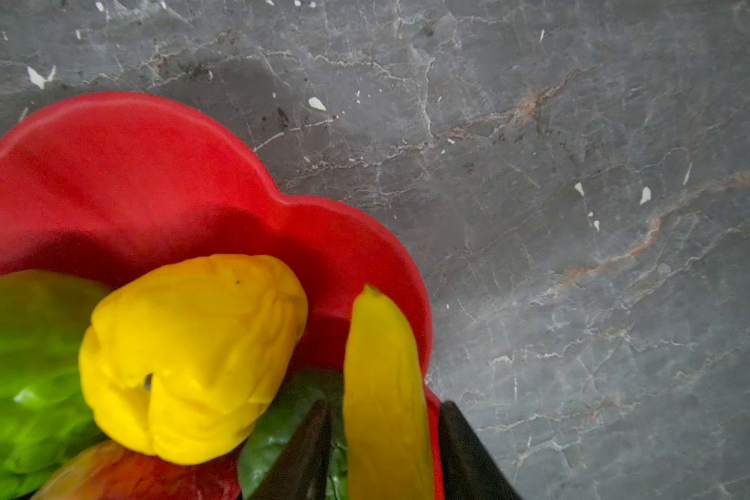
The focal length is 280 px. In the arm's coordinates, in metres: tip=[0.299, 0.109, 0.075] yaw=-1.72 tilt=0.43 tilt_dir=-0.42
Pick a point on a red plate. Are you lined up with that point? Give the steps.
Red plate: pixel (132, 187)
Going straight down, the gripper lands at: (368, 340)
Gap right in the image ≈ -0.096 m
Gap up in the image ≈ 0.073 m
Image right, in the arm's axes = (cos(yaw), sin(yaw)) = (cos(-1.72), sin(-1.72)) = (-0.149, -0.989)
Image up, in the arm's axes = (-sin(yaw), cos(yaw)) = (0.989, -0.149)
Move = gap right × image right + gap up × image up = -0.096 × (-0.149, -0.989) + 0.073 × (0.989, -0.149) = (0.087, 0.084) m
Goal = tip + move = (0.299, 0.109) + (0.087, 0.084) = (0.386, 0.193) m
Distance to move = √(0.087² + 0.084²) = 0.121 m
Lined up (within 0.02 m)? 0.121 ≥ 0.02, so no
